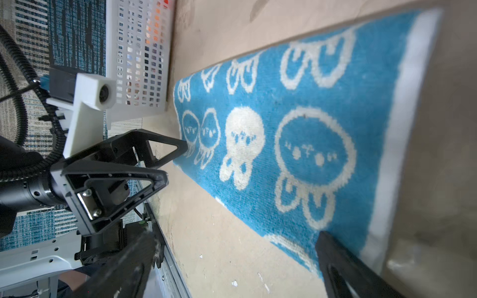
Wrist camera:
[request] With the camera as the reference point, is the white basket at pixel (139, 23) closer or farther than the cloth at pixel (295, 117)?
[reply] farther
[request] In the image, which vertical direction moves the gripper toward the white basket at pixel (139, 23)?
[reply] up
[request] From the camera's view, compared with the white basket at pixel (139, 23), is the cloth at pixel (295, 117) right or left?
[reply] right
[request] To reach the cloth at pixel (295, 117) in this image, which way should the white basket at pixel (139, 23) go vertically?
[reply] down
